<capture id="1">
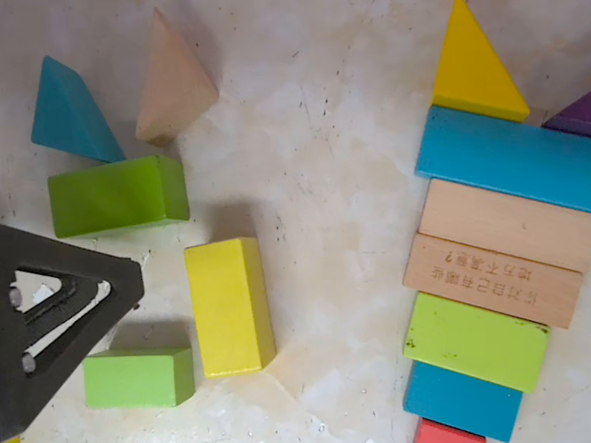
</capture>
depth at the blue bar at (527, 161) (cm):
23.2
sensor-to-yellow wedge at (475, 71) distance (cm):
22.5
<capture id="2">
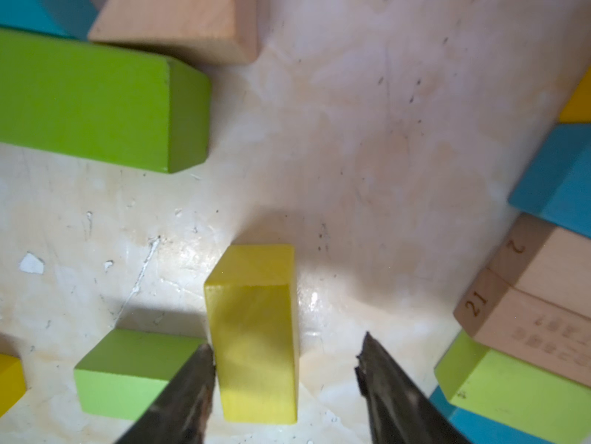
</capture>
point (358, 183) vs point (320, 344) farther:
point (320, 344)
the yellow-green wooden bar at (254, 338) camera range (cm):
8.6
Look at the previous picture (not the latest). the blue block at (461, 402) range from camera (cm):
23.2
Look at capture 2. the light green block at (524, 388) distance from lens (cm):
10.6
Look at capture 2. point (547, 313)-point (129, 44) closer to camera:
point (129, 44)
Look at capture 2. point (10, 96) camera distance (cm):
6.7
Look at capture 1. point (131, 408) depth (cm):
27.9
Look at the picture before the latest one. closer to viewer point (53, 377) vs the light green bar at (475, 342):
point (53, 377)
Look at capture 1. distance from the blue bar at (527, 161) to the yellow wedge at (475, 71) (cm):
4.4
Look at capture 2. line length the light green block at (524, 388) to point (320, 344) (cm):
8.3
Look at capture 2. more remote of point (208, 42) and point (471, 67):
point (471, 67)
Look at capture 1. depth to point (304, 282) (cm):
26.4
